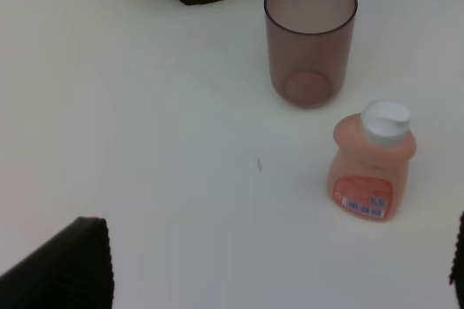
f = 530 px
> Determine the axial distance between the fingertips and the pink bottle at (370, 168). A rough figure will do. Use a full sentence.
For the fingertips to be even with the pink bottle at (370, 168), the arm must advance 19 centimeters.
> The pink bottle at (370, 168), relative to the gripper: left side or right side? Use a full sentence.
Relative to the end effector, the pink bottle at (370, 168) falls on the right.
